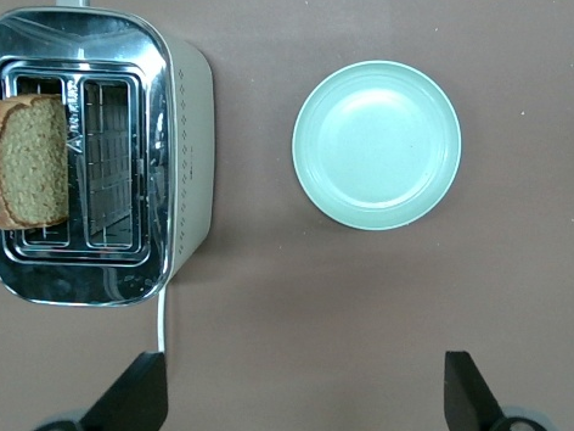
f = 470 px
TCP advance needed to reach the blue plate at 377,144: 41.5 centimeters
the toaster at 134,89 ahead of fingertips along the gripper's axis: 22.6 centimeters
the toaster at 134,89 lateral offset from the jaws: left by 15.4 centimeters
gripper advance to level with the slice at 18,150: 19.2 centimeters
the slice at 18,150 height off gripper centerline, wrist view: up by 7.0 centimeters
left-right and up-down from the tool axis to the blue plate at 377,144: right by 5.9 centimeters and up by 7.3 centimeters
